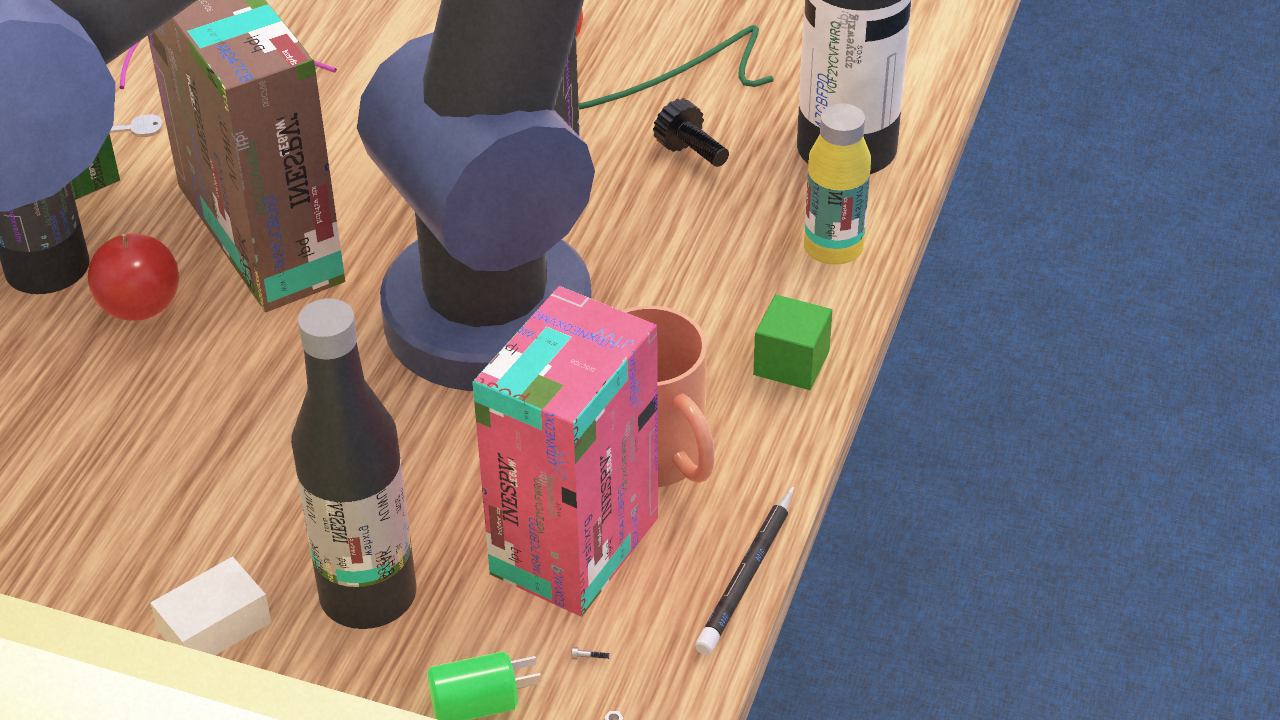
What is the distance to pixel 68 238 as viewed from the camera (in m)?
1.50

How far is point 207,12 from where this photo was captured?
1422 mm

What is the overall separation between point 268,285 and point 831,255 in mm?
395

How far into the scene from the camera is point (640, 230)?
155.9 cm

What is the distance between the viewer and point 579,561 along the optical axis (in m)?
1.27

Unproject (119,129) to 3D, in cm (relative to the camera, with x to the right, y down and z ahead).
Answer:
(-39.8, -17.6, 164.3)

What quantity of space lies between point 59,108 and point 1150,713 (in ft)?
5.06

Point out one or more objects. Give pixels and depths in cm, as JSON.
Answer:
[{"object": "bolt", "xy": [687, 131], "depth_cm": 160.1}, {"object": "block", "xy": [792, 342], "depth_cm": 141.6}]

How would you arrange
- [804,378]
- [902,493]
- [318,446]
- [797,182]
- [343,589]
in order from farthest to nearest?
[902,493] → [797,182] → [804,378] → [343,589] → [318,446]

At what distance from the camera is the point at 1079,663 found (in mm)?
2314

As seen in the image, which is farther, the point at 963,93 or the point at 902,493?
the point at 902,493

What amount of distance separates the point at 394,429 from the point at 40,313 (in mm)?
400

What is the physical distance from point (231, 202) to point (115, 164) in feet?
0.56

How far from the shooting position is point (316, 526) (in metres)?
1.25

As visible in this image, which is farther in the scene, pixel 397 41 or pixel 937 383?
pixel 937 383

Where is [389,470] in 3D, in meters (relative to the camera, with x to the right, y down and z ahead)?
(-0.142, 0.063, 1.223)

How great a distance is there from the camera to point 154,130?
1641 mm

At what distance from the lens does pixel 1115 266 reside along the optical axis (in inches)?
108.88
